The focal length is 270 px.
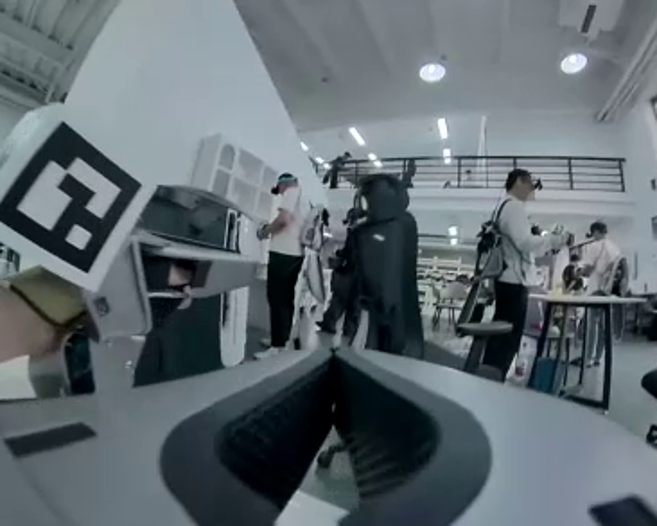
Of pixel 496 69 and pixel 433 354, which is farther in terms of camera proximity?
pixel 496 69

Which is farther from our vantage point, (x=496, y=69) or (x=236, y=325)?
(x=496, y=69)

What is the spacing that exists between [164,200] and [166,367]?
674 mm

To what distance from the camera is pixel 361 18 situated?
418.0 centimetres

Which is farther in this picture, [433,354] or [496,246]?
[496,246]

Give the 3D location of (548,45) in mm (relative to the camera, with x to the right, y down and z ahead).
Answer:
(4489, -4142, 3402)

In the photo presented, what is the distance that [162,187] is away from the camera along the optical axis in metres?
0.907

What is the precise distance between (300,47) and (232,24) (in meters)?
3.784

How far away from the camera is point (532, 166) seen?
4752 mm

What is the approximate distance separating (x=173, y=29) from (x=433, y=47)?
17.654 ft

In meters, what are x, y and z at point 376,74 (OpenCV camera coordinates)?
(1.205, -4.685, 5.703)

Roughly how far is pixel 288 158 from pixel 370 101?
415.8cm

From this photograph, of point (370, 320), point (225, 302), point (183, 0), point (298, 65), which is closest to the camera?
point (370, 320)

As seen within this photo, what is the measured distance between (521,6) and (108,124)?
6.337 m

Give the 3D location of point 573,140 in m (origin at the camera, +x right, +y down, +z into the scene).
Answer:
(5.345, -2.405, 4.238)

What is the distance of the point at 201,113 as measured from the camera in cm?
223.2

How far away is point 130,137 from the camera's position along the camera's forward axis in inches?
63.39

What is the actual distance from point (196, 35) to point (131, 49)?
2.808ft

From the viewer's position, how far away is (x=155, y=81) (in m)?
1.645

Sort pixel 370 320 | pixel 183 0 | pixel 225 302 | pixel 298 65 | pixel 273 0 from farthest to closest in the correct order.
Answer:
pixel 298 65, pixel 273 0, pixel 183 0, pixel 225 302, pixel 370 320

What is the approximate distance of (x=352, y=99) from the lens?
257.85 inches

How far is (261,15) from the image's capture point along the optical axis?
4.277 metres

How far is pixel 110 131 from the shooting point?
143.3 centimetres
